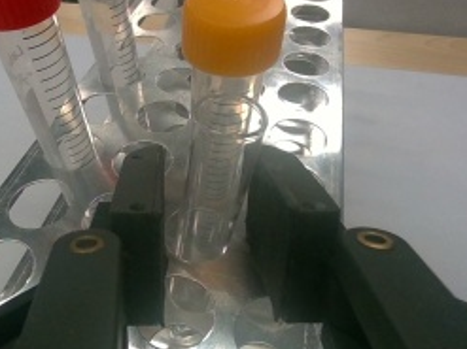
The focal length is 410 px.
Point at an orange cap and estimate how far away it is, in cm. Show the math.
Position in the image: (235, 10)
Opposite edges: (184, 28), (284, 28)
Apparent size = 284 - 184 = 100 px
True size ~ 1.8 cm
Depth = focal length * true size / apparent size = 410 * 1.8 / 100 = 7.4 cm
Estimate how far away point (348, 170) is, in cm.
23.0
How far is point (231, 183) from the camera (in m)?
0.087
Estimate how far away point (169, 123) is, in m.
0.139
